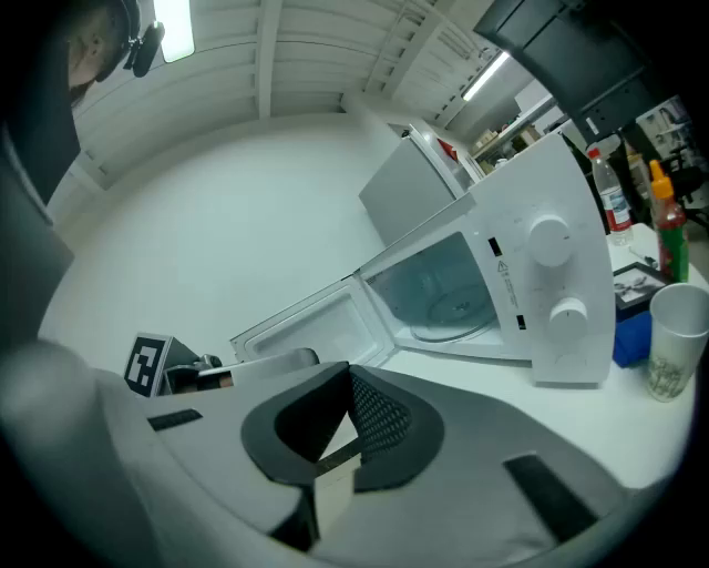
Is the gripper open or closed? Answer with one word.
Open
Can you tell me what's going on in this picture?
A gripper is in front of a white microwave with its door open on a white table, with bottles and a cup off to the right.
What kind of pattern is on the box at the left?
A black and white square marker
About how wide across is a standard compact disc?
A standard compact disc is 12 centimetres across.
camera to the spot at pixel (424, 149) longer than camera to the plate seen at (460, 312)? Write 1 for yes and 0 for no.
1
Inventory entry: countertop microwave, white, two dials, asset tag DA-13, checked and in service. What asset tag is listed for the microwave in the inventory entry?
DA-13
